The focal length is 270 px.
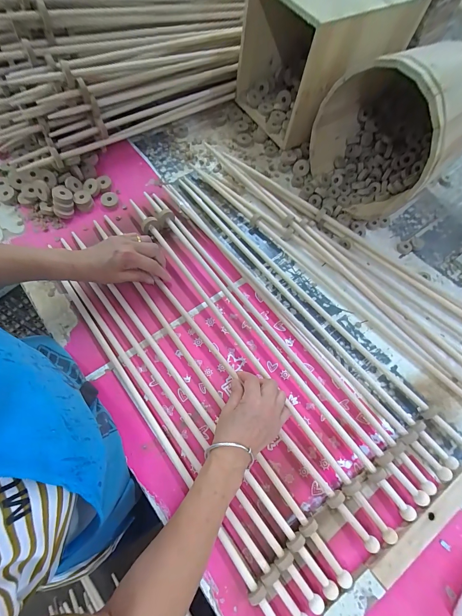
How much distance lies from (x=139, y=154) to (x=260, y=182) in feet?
0.922

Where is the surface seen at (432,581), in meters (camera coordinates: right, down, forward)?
(0.269, 0.370, 0.329)

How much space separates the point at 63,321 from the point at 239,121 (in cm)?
60.3

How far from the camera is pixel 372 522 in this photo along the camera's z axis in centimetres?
35.3

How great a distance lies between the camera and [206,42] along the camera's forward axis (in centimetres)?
67.0

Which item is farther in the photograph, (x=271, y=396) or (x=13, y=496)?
(x=271, y=396)

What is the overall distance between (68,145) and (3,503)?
646 mm

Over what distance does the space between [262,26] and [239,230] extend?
38.9 centimetres

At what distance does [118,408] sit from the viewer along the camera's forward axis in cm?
39.6

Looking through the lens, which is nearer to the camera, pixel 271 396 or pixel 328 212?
pixel 271 396

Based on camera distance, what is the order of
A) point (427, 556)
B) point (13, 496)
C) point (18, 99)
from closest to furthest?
point (13, 496)
point (427, 556)
point (18, 99)

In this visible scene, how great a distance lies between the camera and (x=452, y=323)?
517mm

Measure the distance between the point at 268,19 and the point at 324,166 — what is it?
0.280 metres

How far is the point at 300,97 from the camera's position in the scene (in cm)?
59.2

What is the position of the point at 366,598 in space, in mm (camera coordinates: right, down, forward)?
(169, 367, 300)

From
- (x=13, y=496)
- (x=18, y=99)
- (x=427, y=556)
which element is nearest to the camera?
(x=13, y=496)

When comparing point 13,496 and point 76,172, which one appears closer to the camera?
point 13,496

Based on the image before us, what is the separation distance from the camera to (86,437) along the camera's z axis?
24.7 cm

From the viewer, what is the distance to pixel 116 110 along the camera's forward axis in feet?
1.988

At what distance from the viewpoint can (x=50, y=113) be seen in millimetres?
549

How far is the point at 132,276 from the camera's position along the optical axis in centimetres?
46.9

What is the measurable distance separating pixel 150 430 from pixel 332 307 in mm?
381

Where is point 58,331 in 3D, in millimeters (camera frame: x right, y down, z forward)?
(-296, 46, 448)
